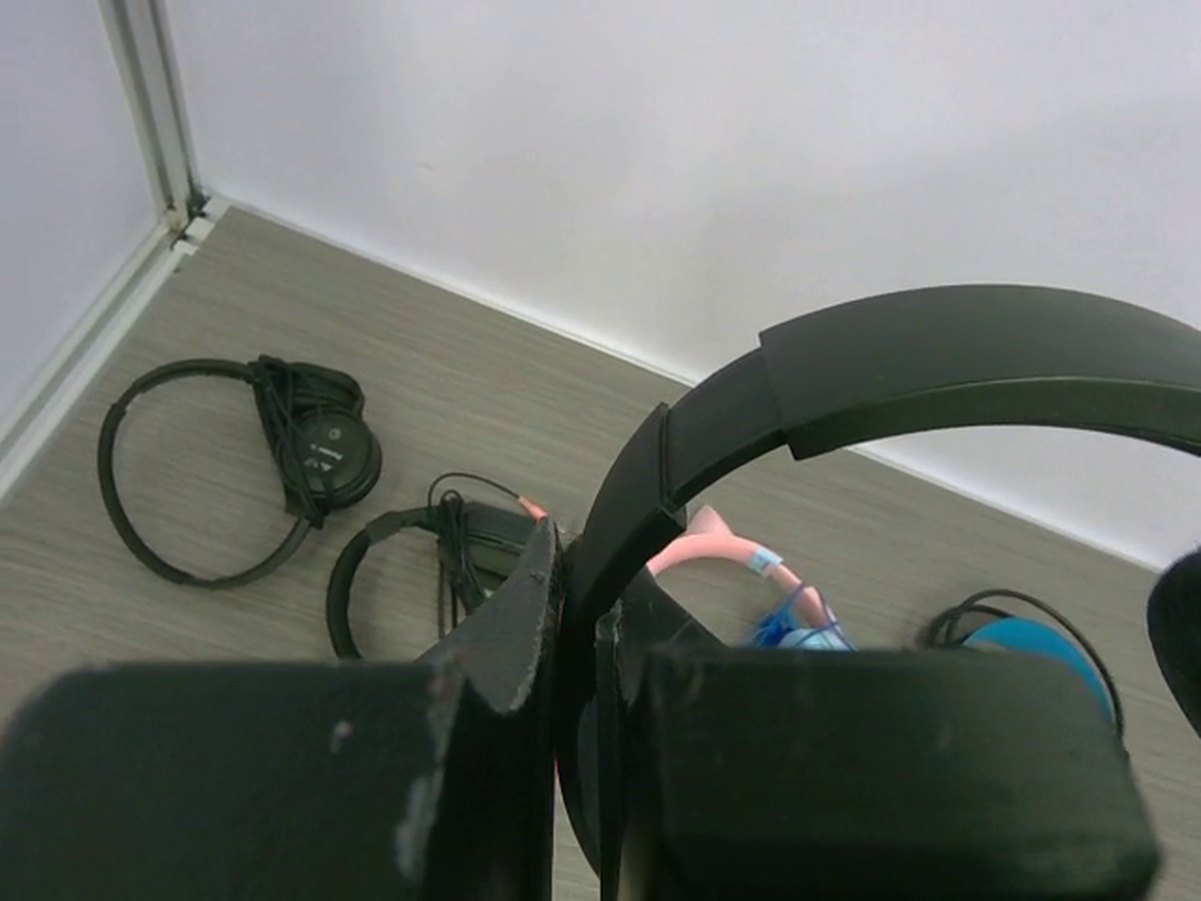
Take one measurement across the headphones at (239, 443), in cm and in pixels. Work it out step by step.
True size: about 15.0 cm
Opposite edges: (237, 363), (243, 585)
Size in the image = sqrt((243 - 237)^2 + (585 - 363)^2) = 222 px
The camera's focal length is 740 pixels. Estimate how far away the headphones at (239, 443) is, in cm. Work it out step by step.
Distance = focal length * true size / size in the image = 740 * 15.0 / 222 = 50.0 cm
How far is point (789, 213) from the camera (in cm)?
54.0
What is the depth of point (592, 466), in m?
0.63
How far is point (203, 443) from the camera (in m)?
0.54
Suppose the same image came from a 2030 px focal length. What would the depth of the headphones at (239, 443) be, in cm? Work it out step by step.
Distance = focal length * true size / size in the image = 2030 * 15.0 / 222 = 137.2 cm
